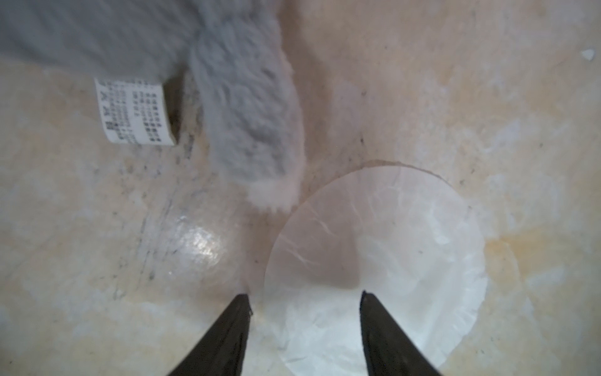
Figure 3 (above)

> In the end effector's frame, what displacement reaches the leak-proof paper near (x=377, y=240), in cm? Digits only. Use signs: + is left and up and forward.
[-3.6, 1.9, 1.9]
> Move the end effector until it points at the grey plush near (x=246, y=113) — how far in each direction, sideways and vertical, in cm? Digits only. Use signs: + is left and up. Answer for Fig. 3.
[1.5, 7.9]
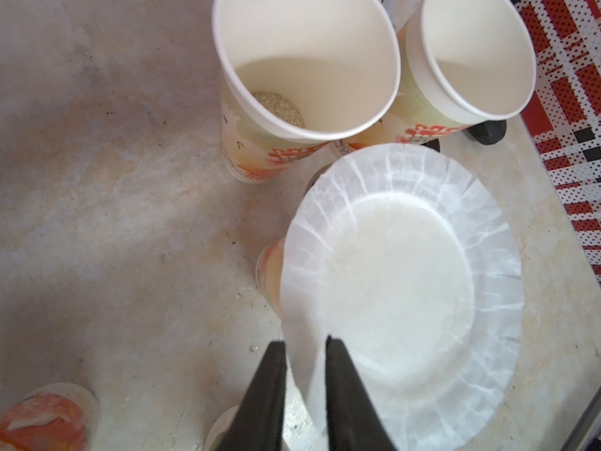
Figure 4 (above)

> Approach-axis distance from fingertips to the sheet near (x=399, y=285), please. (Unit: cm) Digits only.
3.3
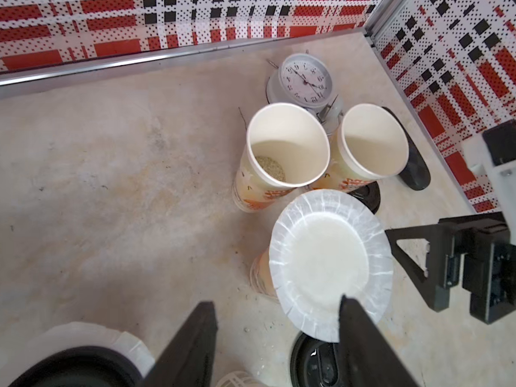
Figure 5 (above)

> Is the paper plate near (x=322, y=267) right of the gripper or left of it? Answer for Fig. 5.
right
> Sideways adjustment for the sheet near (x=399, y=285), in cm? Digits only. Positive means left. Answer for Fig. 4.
-4.2
